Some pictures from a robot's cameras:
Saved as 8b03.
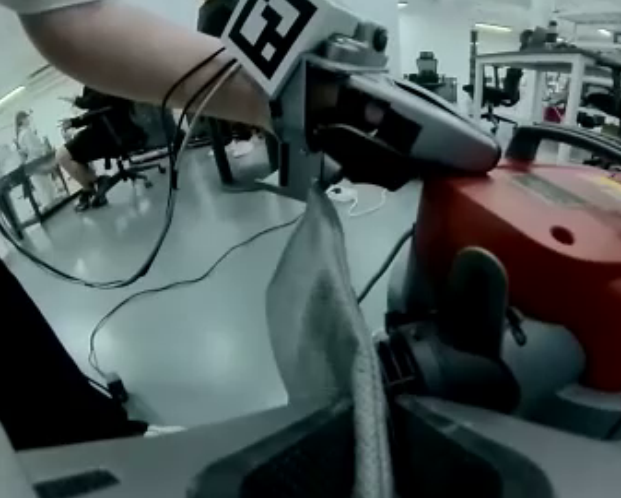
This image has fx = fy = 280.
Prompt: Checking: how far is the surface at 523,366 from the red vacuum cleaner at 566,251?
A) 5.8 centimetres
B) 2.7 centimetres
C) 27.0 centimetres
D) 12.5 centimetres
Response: A) 5.8 centimetres

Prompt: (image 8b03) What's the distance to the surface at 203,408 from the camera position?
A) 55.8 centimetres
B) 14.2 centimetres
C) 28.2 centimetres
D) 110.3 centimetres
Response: A) 55.8 centimetres

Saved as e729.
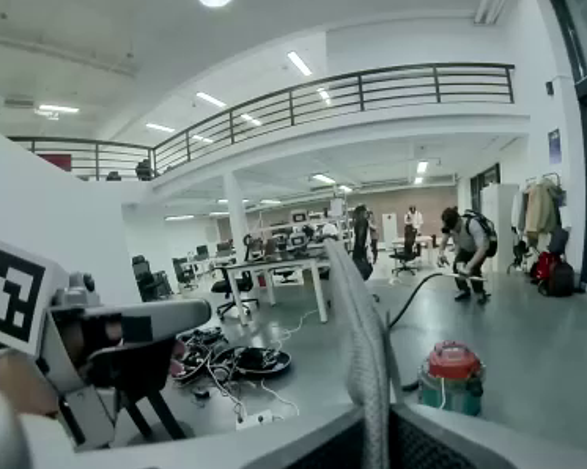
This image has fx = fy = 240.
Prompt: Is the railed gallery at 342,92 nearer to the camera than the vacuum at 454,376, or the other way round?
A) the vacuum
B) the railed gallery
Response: A) the vacuum

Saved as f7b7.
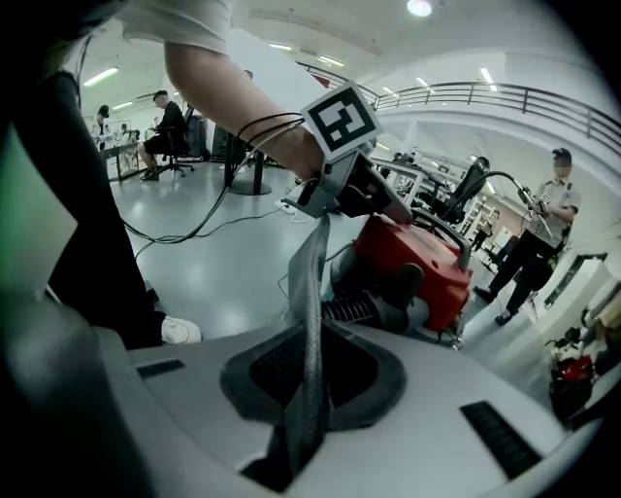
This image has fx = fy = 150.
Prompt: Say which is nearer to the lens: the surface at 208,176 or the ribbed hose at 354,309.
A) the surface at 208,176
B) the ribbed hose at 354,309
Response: B) the ribbed hose at 354,309

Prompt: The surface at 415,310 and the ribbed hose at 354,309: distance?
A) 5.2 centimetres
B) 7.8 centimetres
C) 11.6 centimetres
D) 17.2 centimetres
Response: B) 7.8 centimetres

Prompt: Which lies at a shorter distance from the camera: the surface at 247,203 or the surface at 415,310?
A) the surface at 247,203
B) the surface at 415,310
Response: B) the surface at 415,310

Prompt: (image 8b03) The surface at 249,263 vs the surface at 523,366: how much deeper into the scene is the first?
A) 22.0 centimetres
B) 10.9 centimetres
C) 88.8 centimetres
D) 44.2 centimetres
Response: C) 88.8 centimetres

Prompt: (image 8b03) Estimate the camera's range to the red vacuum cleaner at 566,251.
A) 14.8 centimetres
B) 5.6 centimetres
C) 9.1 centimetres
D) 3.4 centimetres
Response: C) 9.1 centimetres

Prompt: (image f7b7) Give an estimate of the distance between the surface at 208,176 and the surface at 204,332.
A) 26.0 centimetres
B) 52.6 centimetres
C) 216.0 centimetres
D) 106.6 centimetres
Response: C) 216.0 centimetres

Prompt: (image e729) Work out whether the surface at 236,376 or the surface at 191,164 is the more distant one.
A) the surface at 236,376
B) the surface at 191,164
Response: B) the surface at 191,164

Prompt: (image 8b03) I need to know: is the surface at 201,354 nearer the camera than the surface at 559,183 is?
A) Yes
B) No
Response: B) No

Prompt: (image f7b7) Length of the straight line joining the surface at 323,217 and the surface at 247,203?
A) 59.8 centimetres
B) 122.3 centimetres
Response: B) 122.3 centimetres

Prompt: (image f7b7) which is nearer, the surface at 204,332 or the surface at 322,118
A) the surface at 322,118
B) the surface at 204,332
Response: A) the surface at 322,118

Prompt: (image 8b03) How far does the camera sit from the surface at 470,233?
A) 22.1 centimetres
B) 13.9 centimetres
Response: B) 13.9 centimetres

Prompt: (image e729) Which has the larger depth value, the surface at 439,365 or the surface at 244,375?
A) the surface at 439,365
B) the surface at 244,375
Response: B) the surface at 244,375

